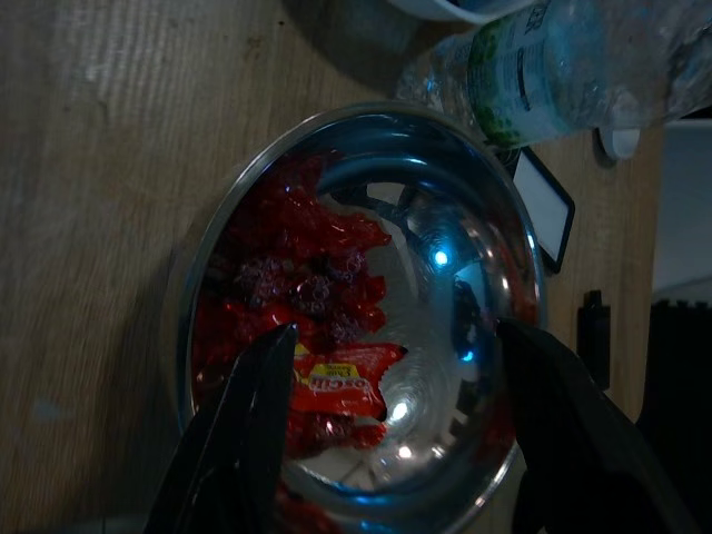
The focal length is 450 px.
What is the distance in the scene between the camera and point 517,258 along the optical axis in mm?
249

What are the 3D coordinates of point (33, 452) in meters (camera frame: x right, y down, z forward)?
(-0.116, 0.068, 0.163)

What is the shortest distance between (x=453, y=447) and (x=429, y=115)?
0.168 meters

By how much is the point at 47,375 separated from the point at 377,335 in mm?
145

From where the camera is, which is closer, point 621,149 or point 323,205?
point 323,205

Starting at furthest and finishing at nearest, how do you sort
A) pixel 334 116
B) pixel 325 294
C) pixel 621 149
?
pixel 621 149, pixel 325 294, pixel 334 116

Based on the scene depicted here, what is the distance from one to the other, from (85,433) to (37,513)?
29mm

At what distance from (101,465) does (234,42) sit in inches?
7.72

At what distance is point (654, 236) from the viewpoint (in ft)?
1.573

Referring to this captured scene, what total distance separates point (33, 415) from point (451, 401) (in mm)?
193

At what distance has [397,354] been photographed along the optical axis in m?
0.244

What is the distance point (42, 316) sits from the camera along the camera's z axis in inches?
6.58

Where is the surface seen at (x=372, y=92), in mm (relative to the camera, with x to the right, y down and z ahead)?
(11, -99, 258)

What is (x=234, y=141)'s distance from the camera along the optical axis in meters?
0.214

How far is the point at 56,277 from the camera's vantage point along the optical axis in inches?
6.71

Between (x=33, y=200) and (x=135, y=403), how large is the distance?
0.088 m

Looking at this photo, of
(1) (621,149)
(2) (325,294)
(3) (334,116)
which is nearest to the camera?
(3) (334,116)

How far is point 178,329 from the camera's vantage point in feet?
0.449

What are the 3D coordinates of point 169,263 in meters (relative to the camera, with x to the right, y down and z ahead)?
(-0.079, -0.001, 0.192)

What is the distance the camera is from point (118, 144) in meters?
0.185

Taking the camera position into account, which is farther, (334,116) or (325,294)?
(325,294)

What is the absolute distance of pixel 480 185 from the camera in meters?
0.230
